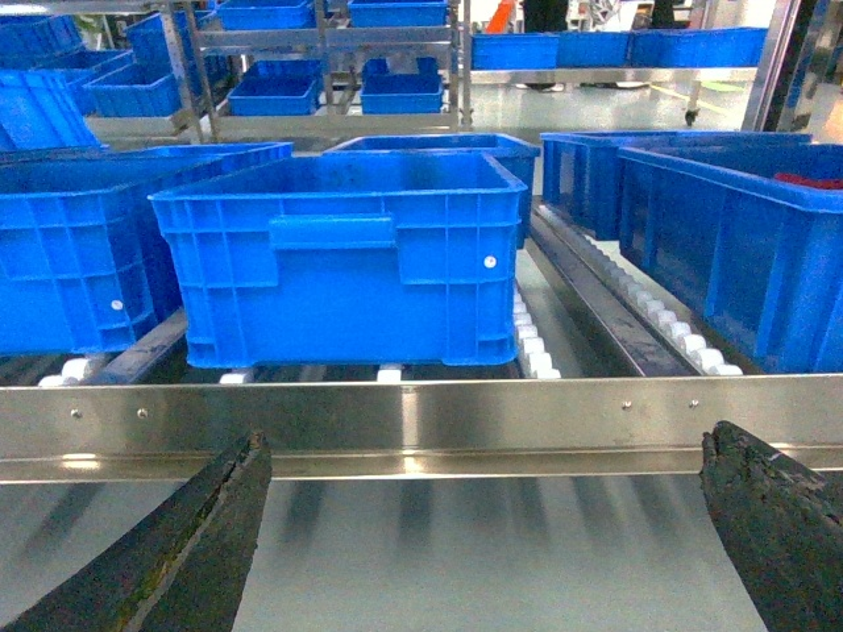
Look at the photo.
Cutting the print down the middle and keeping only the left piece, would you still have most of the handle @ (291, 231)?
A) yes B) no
A)

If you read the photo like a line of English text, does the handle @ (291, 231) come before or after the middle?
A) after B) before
B)

